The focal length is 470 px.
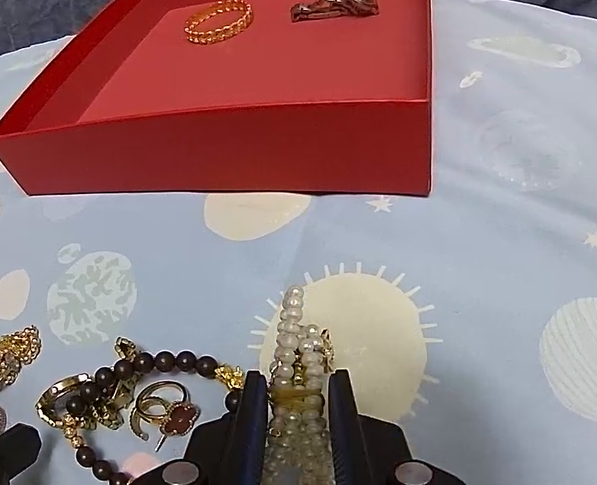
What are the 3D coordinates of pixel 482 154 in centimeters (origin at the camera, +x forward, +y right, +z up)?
(20.6, 8.6, 4.2)

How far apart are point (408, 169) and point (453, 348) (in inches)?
2.91

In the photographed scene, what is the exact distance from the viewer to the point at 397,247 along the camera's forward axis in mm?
185

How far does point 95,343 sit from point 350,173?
131 millimetres

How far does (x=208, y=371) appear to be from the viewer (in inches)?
6.49

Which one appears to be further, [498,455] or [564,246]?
[564,246]

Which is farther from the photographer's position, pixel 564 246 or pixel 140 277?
pixel 140 277

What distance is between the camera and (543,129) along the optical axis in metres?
0.21

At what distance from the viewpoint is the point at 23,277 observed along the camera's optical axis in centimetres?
21.9

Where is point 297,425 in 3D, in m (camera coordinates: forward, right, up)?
(0.117, 0.000, -0.048)

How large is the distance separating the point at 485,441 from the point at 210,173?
0.16m

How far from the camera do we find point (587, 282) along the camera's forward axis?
15.9 centimetres

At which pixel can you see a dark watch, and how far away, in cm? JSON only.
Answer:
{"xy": [336, 4], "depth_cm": 31.0}

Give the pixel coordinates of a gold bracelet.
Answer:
[220, 20]

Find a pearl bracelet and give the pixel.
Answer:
(296, 438)

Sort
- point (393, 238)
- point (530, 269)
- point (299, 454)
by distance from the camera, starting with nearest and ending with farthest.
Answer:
point (299, 454)
point (530, 269)
point (393, 238)

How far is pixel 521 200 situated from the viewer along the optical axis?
0.19m

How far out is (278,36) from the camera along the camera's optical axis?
0.32 metres

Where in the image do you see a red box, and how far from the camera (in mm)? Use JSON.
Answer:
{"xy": [220, 148], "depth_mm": 200}

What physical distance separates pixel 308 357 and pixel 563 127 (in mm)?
178

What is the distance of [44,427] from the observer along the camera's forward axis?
16.4cm
